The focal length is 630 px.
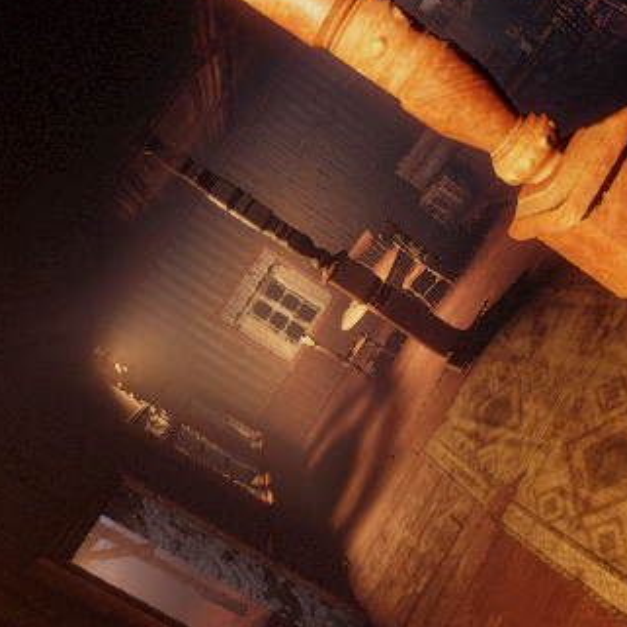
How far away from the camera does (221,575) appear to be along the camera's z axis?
16.1 ft

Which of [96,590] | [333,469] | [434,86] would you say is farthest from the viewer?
[333,469]

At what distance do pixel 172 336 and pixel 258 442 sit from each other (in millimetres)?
2734

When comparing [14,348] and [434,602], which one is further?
[14,348]

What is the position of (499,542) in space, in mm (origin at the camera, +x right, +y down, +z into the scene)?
(1202, 1454, 3993)

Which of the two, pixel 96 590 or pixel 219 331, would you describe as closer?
pixel 96 590

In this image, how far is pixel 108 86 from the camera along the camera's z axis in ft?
16.0

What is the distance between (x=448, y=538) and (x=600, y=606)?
1716 millimetres

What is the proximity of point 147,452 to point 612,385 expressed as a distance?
13.5 feet

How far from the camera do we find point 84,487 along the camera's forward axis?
444 centimetres

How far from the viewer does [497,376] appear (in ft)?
17.5

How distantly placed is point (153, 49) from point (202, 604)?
13.6 meters

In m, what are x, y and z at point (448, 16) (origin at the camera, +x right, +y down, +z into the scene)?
(2.25, -4.93, 9.97)

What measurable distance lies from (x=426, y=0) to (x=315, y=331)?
5830 mm

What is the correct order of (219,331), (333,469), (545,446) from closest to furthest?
(545,446) → (333,469) → (219,331)

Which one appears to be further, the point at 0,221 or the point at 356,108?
the point at 356,108

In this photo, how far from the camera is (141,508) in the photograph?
190 inches

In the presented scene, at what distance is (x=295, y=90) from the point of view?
11022mm

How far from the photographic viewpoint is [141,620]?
10.5 ft

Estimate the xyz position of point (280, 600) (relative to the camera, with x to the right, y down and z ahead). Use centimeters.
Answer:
(-23, 219, 496)

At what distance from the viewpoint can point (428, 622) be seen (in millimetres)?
4222

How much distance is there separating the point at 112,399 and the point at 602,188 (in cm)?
628

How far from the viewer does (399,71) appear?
1.61 m
